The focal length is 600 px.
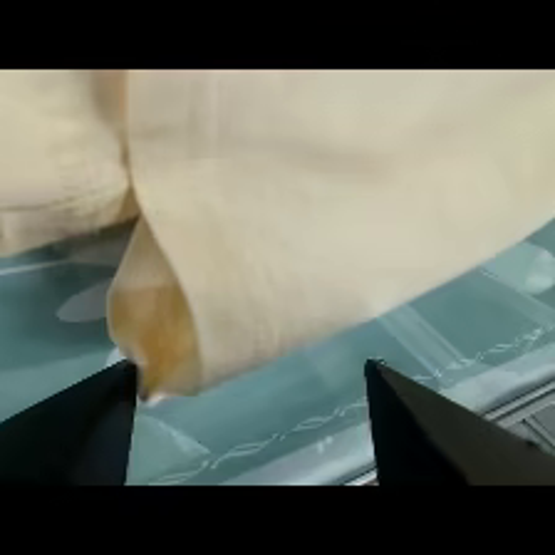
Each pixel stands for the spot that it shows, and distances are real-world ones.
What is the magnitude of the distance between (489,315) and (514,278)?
22 millimetres

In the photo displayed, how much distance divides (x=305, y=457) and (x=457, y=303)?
0.327 ft

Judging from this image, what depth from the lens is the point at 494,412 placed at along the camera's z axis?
15.33 inches

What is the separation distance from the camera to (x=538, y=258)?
276mm

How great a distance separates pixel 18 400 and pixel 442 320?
0.180m

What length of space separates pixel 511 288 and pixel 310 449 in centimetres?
12.2

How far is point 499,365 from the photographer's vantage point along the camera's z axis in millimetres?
339

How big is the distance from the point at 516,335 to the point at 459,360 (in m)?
0.044

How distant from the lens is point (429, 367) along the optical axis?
0.949 feet

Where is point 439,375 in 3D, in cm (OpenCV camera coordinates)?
(9.2, 4.5, 30.1)

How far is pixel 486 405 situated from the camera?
1.225 feet

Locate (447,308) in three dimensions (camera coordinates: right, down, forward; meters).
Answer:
(0.082, 0.009, 0.259)

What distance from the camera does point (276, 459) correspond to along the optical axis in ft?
0.874

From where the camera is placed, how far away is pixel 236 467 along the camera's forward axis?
251 mm

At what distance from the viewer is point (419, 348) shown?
0.269 m

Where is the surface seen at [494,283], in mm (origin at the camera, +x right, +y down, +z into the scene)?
(106, -2, 268)

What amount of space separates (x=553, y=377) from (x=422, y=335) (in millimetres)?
202

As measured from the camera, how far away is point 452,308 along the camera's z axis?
0.262m
